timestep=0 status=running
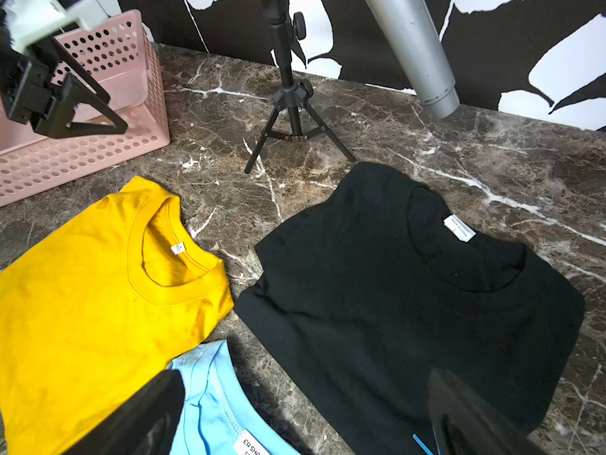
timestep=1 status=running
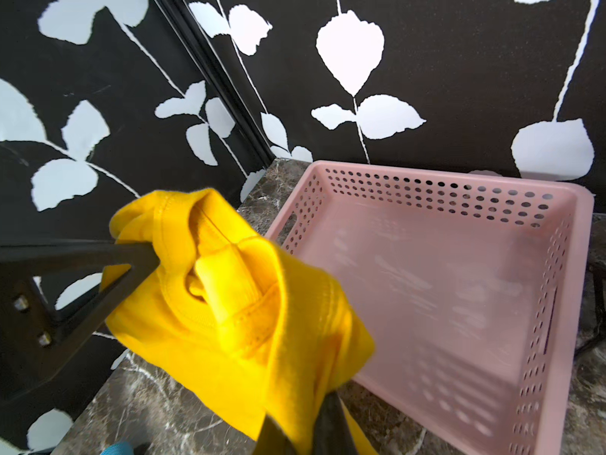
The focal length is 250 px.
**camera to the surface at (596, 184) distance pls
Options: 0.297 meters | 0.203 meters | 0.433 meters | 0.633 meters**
0.297 meters

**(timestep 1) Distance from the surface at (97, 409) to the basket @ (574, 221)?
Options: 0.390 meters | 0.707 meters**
0.707 meters

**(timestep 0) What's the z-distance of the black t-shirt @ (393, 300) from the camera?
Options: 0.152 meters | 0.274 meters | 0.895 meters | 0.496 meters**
0.274 meters

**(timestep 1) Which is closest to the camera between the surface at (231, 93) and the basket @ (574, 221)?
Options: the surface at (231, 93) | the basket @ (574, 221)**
the basket @ (574, 221)

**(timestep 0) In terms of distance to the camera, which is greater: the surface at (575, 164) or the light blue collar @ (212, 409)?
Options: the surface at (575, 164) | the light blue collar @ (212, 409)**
the surface at (575, 164)

